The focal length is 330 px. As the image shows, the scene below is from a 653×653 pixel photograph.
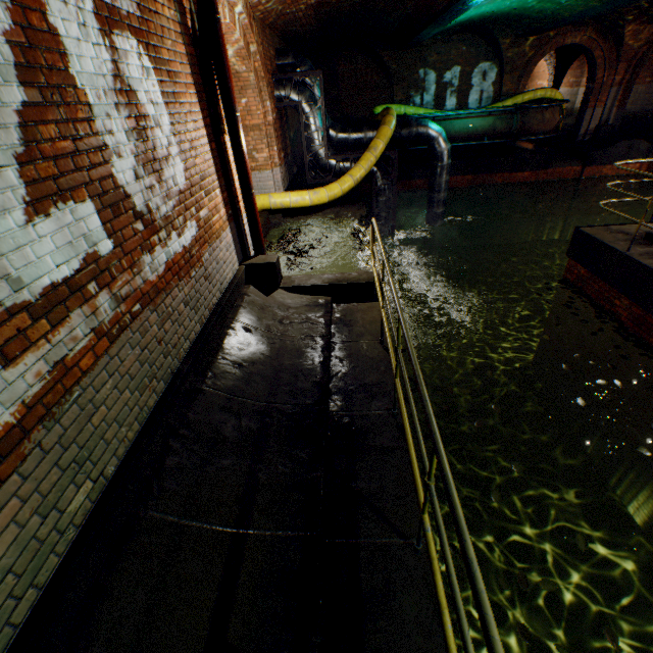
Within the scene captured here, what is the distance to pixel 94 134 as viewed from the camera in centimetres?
233

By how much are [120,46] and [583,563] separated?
1007 centimetres

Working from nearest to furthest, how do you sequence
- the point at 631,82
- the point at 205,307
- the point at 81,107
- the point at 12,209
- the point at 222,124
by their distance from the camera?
1. the point at 12,209
2. the point at 81,107
3. the point at 205,307
4. the point at 222,124
5. the point at 631,82

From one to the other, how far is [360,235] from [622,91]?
56.6ft

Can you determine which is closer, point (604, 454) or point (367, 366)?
point (367, 366)

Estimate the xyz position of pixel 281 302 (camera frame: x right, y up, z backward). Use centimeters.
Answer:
(-72, 38, -521)

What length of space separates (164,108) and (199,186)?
0.86 m

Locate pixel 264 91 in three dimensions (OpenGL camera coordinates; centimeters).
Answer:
(-141, 537, -746)

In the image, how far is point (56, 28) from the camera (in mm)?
2059

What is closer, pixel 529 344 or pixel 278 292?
pixel 278 292

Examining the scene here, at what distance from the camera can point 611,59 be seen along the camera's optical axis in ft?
48.3

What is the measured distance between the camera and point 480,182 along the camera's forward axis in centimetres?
1587

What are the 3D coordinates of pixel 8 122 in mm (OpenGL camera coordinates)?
(-1689, 1082, -1735)

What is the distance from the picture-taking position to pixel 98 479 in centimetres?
223

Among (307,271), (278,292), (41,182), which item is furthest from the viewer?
(307,271)

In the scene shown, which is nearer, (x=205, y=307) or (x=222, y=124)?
(x=205, y=307)

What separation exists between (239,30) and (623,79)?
18729 millimetres

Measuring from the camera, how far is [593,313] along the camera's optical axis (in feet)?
23.2

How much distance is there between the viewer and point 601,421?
698 cm

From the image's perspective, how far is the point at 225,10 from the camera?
5312mm

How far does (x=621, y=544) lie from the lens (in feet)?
20.2

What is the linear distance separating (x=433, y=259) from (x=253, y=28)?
8.78 metres

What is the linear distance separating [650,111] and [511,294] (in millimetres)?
15202
